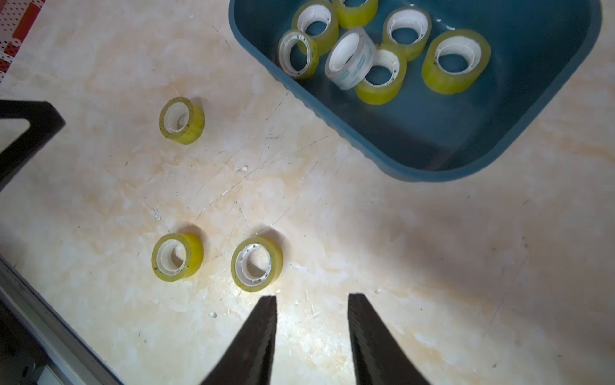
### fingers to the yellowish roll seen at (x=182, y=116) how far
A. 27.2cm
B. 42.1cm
A.

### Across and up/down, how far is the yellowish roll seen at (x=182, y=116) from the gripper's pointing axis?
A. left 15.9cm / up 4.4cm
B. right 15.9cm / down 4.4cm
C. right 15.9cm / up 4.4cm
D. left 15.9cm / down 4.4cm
A.

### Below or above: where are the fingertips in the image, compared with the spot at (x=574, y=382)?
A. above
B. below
A.

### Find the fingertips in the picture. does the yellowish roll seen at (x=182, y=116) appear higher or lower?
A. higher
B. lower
A.

